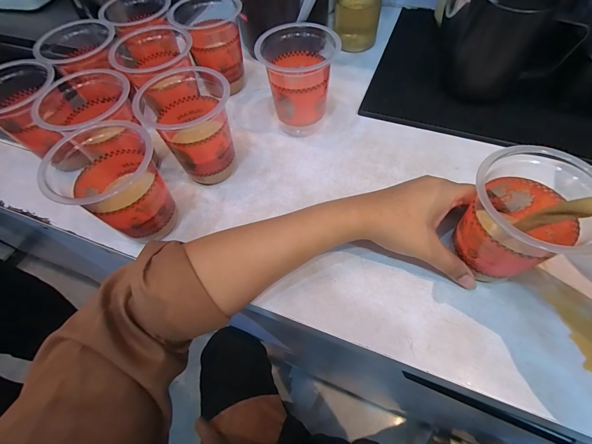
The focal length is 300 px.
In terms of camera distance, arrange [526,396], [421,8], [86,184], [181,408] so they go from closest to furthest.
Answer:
[526,396] < [86,184] < [421,8] < [181,408]

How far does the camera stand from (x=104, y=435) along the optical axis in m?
0.200

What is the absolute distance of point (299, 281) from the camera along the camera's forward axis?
296 millimetres

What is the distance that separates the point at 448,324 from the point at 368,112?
28.4 cm

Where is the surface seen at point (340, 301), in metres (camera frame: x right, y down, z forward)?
(0.042, 0.076, 0.285)

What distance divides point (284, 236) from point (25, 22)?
863 millimetres

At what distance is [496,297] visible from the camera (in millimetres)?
278

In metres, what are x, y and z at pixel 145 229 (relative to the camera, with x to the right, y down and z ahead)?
(-0.148, 0.007, 0.295)

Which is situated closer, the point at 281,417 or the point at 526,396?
the point at 526,396

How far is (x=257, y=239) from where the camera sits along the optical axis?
0.262 m

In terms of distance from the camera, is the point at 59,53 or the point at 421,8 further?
the point at 421,8

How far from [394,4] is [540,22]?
30.2 centimetres

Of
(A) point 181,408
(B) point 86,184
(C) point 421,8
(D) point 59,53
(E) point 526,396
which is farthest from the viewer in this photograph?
(A) point 181,408

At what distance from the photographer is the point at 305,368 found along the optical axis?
1.056 meters

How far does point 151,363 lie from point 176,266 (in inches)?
3.03

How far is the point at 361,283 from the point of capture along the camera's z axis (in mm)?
292

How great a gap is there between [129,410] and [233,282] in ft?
0.374

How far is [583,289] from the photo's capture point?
27.8cm

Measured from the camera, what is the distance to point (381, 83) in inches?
17.45

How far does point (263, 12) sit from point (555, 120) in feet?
1.397

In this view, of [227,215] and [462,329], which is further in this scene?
[227,215]

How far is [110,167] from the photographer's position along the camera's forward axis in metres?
0.297

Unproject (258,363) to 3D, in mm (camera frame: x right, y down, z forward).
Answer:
(-87, 328, 691)
